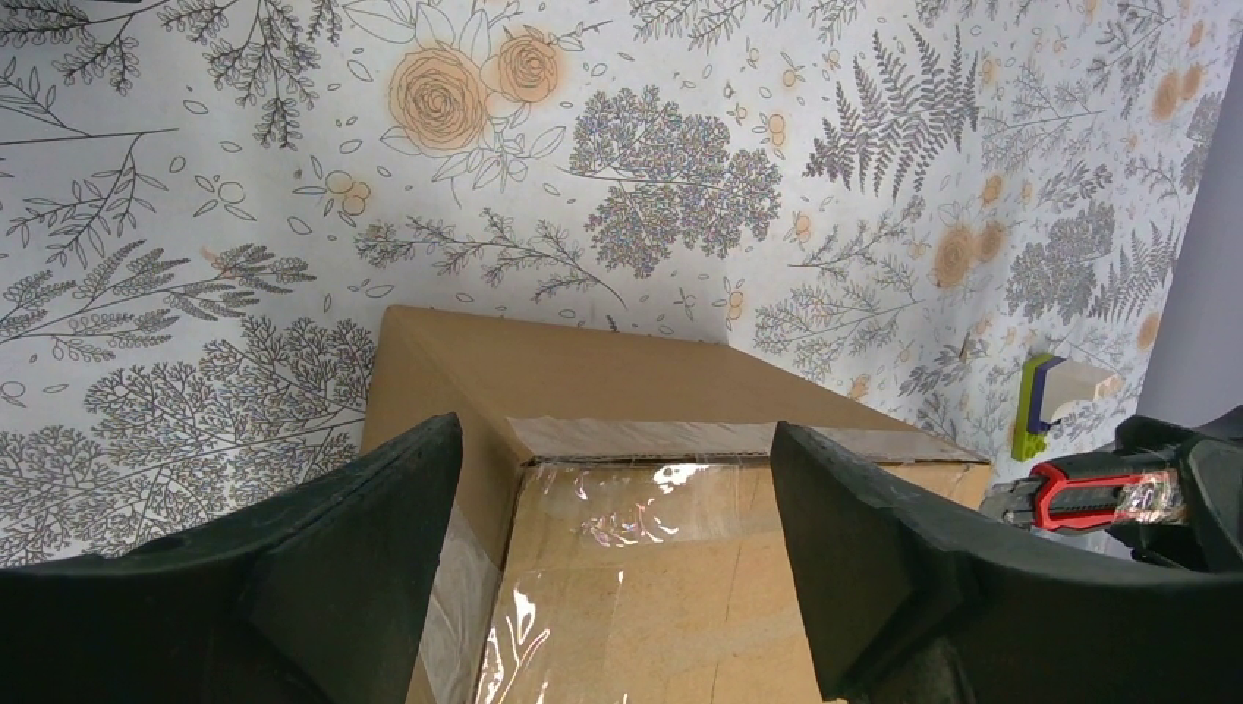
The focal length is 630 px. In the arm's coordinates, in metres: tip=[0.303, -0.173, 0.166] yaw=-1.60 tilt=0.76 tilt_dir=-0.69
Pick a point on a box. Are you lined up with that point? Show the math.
Box: at (588, 407)
Where the gripper would land if lowered vertically: (565, 402)
Gap right in the image ≈ 0.010 m
Gap up in the image ≈ -0.007 m
Image right, in the arm's axes = (cos(yaw), sin(yaw)) = (cos(-1.60), sin(-1.60)) = (-0.029, -1.000)
Image up, in the arm's axes = (-sin(yaw), cos(yaw)) = (1.000, -0.029)
Move = gap right × image right + gap up × image up = 0.010 × (-0.029, -1.000) + (-0.007) × (1.000, -0.029) = (-0.007, -0.010) m
Goal = tip + move = (0.303, -0.173) + (-0.007, -0.010) = (0.296, -0.183) m
Distance to move = √((-0.007)² + (-0.010)²) = 0.012 m
Lined up (within 0.02 m)? 0.012 < 0.02, so yes
